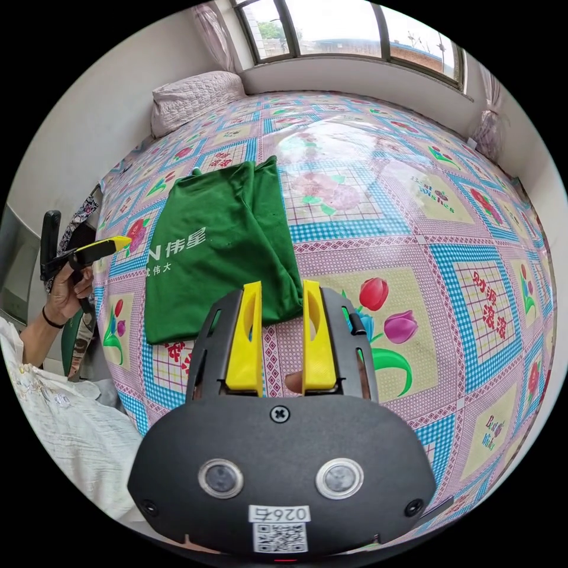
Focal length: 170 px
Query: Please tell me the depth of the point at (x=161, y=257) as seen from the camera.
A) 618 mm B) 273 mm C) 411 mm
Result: B
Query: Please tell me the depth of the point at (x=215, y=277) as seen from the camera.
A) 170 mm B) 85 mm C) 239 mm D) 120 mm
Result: C
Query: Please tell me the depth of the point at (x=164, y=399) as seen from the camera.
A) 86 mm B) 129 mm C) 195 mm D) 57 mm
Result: C
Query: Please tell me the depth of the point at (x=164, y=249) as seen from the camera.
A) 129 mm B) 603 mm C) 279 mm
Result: C
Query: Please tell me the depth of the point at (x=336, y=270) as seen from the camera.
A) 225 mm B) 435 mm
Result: A
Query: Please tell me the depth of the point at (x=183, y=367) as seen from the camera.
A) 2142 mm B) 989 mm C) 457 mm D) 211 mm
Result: D
